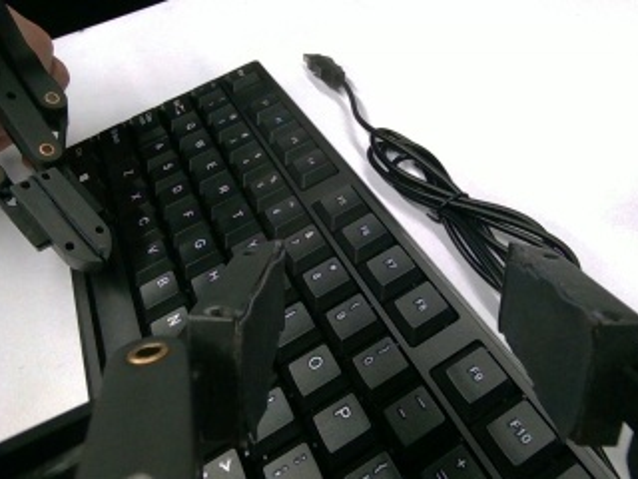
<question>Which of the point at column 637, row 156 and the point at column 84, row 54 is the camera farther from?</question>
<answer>The point at column 84, row 54 is the more distant one.</answer>
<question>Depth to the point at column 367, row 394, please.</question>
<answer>About 0.13 m from the camera.</answer>
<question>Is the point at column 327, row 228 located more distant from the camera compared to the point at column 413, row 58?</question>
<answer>no</answer>
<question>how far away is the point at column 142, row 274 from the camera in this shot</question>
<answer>0.18 m from the camera.</answer>
